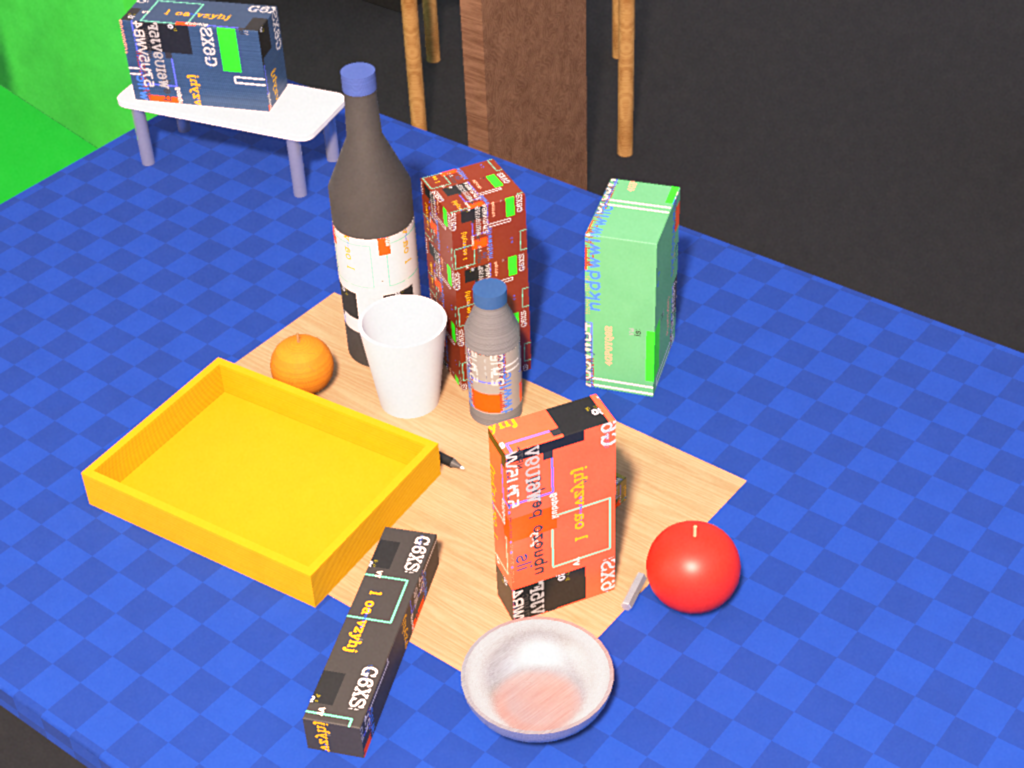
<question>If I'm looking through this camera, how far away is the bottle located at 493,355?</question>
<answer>That's 1.4 meters.</answer>
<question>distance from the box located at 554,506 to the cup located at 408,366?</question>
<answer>I'd say 0.3 meters.</answer>
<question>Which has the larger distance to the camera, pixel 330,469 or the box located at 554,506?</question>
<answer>It would be pixel 330,469.</answer>
